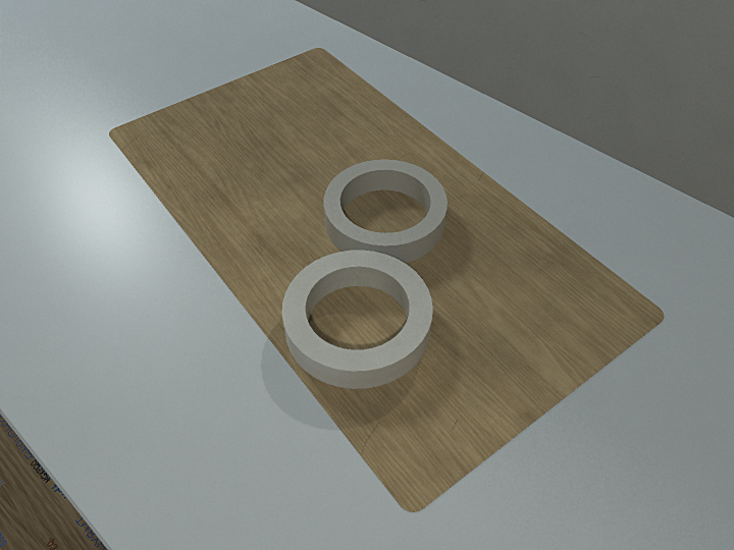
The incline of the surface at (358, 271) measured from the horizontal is 88°.
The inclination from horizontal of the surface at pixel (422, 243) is 89°.
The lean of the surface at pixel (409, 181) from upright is 1°.
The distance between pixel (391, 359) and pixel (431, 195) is 7 inches.
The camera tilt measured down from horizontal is 50°.
